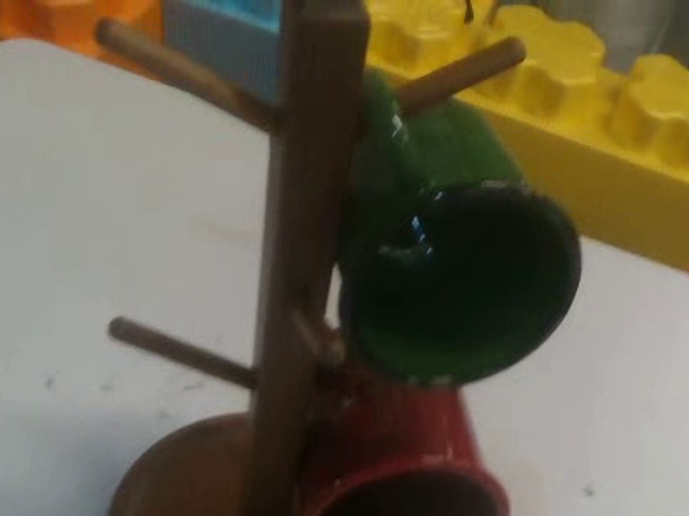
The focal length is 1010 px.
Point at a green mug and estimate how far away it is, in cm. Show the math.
Location: (459, 259)
Edges: (441, 384), (481, 117)
Apparent size = √((481 - 441)² + (384 - 117)²) = 270 px
Actual size ≈ 10.1 cm
Depth = focal length · actual size / apparent size = 1010 · 10.1 / 270 = 37.8 cm
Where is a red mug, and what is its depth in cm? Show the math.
Location: (381, 441)
Edges: (301, 475), (508, 514)
Apparent size = √((508 - 301)² + (514 - 475)²) = 211 px
Actual size ≈ 9.4 cm
Depth = focal length · actual size / apparent size = 1010 · 9.4 / 211 = 45.0 cm
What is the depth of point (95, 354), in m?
0.59
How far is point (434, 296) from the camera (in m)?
0.41
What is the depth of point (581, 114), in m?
1.02
